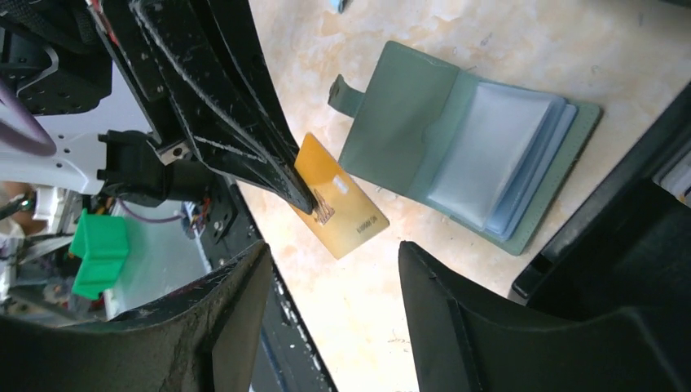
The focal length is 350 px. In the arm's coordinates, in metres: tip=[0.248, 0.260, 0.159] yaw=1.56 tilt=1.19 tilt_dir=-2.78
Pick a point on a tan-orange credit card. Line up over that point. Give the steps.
Tan-orange credit card: pixel (352, 223)
Where the gripper would land: (474, 253)
Offset right in the picture ≈ -0.008 m
Offset up in the picture ≈ 0.012 m
Picture right, in the arm's axes = (cos(yaw), sin(yaw)) = (cos(1.56), sin(1.56)) = (0.011, 1.000)
Picture up, in the arm's axes = (-sin(yaw), cos(yaw)) = (-1.000, 0.011)
Move = offset right × picture right + offset up × picture up = -0.008 × (0.011, 1.000) + 0.012 × (-1.000, 0.011) = (-0.012, -0.008) m
New position = tip + move = (0.248, 0.260) + (-0.012, -0.008) = (0.236, 0.252) m
Distance to move = √((-0.012)² + (-0.008)²) = 0.014 m
Lined up before the move (within 0.02 m)? 0.014 < 0.02, so yes
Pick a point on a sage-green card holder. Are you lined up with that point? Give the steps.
Sage-green card holder: pixel (392, 122)
Where the gripper would land: (474, 253)
Offset right in the picture ≈ -0.041 m
Offset up in the picture ≈ 0.098 m
Picture right, in the arm's axes = (cos(yaw), sin(yaw)) = (cos(1.56), sin(1.56)) = (0.011, 1.000)
Picture up, in the arm's axes = (-sin(yaw), cos(yaw)) = (-1.000, 0.011)
Move = offset right × picture right + offset up × picture up = -0.041 × (0.011, 1.000) + 0.098 × (-1.000, 0.011) = (-0.098, -0.040) m
New position = tip + move = (0.248, 0.260) + (-0.098, -0.040) = (0.150, 0.220) m
Distance to move = √((-0.098)² + (-0.040)²) = 0.106 m
Lined up (within 0.02 m)? 0.106 ≥ 0.02, so no
